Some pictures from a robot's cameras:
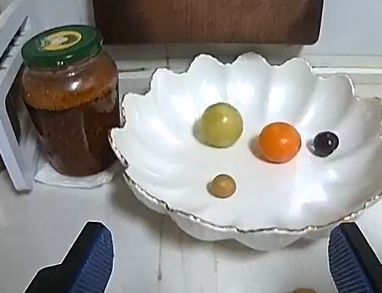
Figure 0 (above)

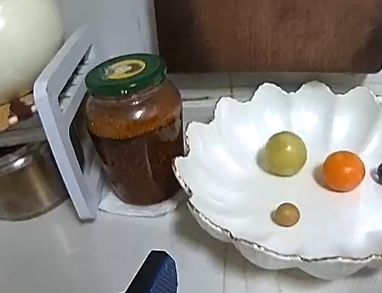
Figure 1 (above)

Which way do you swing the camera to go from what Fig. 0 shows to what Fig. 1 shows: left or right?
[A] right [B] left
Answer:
B
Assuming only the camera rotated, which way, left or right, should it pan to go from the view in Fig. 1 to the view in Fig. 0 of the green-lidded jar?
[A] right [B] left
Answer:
A
